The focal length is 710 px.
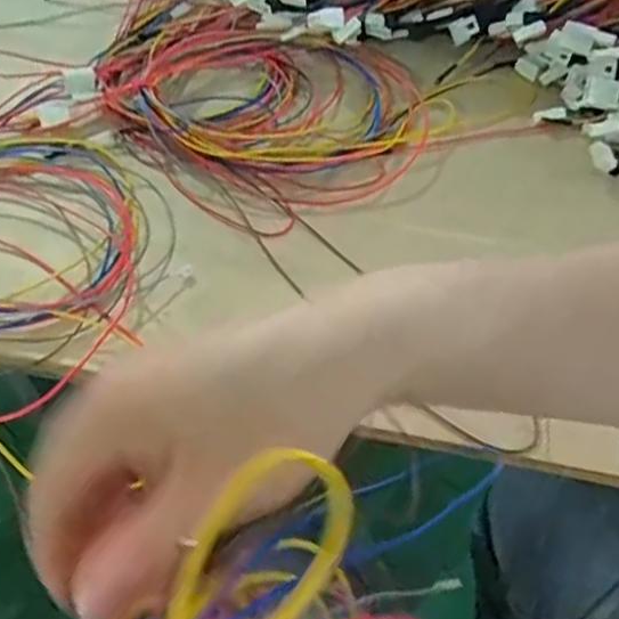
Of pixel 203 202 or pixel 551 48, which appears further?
pixel 551 48

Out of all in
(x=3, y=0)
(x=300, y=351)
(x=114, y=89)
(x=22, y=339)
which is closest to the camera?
(x=300, y=351)

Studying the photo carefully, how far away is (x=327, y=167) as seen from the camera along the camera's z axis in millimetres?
554

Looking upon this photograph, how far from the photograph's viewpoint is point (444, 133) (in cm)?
60.4

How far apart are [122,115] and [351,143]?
0.194m

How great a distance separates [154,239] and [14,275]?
0.329ft

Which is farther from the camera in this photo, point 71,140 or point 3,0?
point 3,0

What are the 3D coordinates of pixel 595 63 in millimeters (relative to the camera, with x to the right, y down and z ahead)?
(234, -201, 576)

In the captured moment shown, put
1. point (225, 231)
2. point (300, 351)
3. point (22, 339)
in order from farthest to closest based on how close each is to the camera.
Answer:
point (225, 231) > point (22, 339) > point (300, 351)

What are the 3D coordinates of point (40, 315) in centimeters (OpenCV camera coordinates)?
(-17.7, 0.4, 46.4)

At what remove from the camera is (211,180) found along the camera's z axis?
21.81 inches

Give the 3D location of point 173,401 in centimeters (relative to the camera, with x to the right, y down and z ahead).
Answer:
(-3.8, 2.6, 19.7)

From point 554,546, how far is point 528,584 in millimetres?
38

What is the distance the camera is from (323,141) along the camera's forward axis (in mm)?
568

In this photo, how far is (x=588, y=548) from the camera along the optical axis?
57.8 centimetres

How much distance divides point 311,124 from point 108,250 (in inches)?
8.17

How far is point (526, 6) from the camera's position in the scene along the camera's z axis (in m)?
0.632

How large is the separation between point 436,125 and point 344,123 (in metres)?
0.083

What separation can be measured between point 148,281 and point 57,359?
0.085m

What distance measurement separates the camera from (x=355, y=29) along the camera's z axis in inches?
24.62

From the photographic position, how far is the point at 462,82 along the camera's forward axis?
64.1 cm

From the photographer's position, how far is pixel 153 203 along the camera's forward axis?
0.542 m

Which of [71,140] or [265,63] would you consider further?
[265,63]
